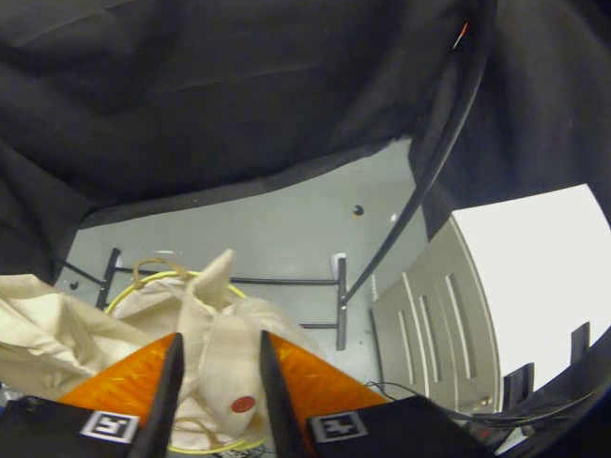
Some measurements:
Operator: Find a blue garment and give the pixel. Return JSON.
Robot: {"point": null}
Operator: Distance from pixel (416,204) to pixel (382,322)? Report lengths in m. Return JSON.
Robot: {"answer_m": 0.514}
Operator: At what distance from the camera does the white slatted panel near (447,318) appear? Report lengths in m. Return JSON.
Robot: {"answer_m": 0.470}
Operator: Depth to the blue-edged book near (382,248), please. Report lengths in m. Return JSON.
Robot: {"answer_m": null}
